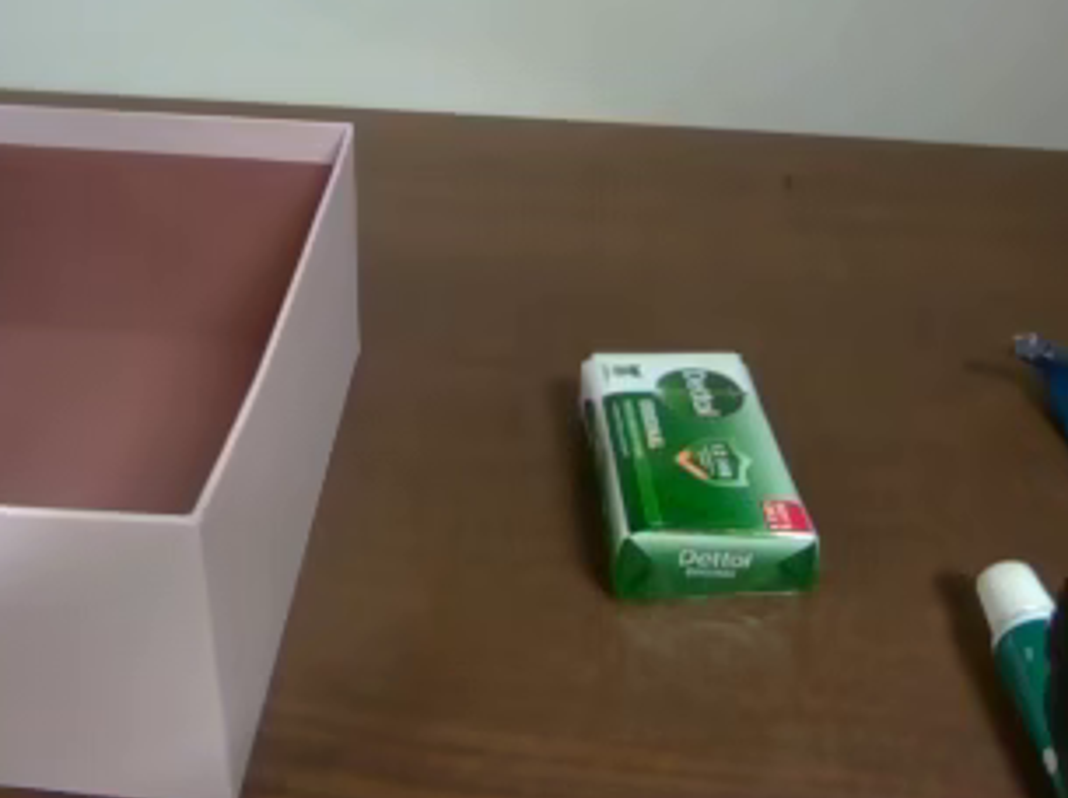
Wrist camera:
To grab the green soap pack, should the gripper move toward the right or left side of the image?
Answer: right
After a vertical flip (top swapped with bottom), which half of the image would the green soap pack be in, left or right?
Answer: right
